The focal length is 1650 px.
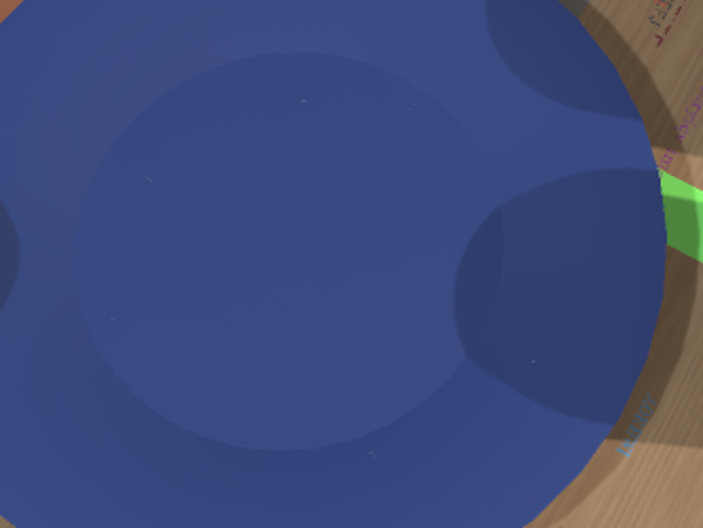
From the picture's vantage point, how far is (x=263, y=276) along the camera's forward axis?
0.460 metres

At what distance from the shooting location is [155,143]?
0.475 meters

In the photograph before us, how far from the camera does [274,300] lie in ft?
1.500

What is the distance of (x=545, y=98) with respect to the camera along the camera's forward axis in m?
0.466

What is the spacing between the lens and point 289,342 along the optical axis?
1.485ft
